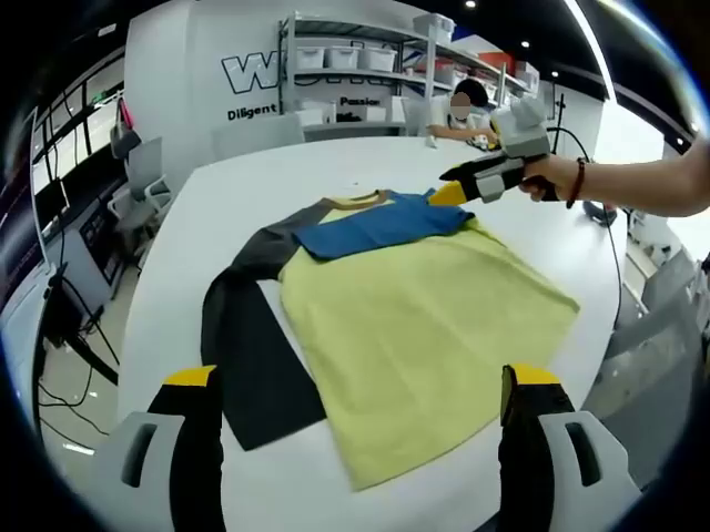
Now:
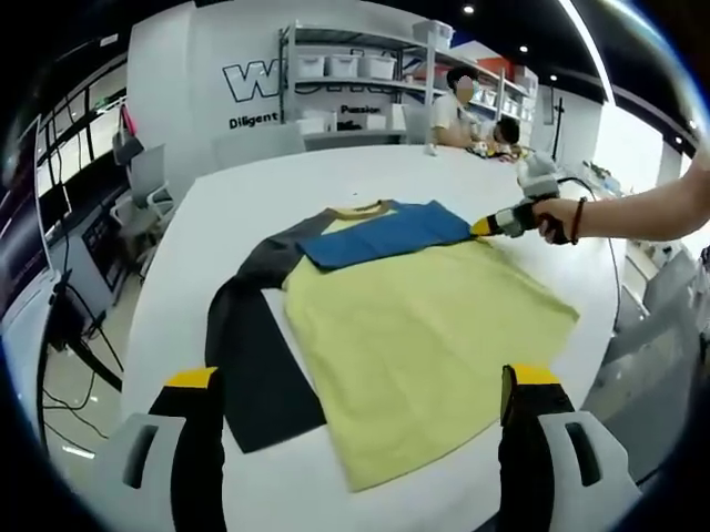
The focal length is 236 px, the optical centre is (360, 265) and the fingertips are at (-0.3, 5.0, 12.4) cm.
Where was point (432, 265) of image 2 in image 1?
[430, 255]
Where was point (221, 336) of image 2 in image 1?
[217, 329]
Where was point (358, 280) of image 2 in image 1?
[356, 271]
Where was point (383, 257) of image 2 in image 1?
[381, 247]
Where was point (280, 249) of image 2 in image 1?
[276, 240]
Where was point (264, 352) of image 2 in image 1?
[261, 345]
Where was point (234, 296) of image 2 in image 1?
[229, 288]
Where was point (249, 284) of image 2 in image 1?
[244, 275]
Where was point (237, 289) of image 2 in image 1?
[233, 281]
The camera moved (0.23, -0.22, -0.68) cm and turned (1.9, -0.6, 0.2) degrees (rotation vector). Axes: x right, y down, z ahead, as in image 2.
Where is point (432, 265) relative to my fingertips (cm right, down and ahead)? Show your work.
In image 1: (430, 255)
Lens distortion: small
With the camera's turn undone = (430, 255) rotated by (-1.9, 0.6, -0.2) degrees = (433, 263)
Parallax in y = 263 - 265 = -2 px, too small to triangulate
Depth by eye ≈ 33.2 cm
Right of the camera ≈ 10.4 cm
Down from the camera ≈ 0.0 cm
From the fingertips = (right, down, depth) - fingertips = (10.4, 0.0, 33.2) - (-0.3, 5.0, 12.4) = (10.7, -5.0, 20.8) cm
Between the fingers? no
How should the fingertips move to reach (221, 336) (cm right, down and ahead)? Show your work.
In image 1: (217, 329)
Lens distortion: too large to triangulate
Depth by eye ≈ 21.7 cm
Right of the camera ≈ -15.2 cm
Down from the camera ≈ 7.8 cm
From the fingertips = (right, down, depth) - fingertips = (-15.2, 7.8, 21.7) - (-0.3, 5.0, 12.4) = (-14.9, 2.8, 9.3) cm
Between the fingers? no
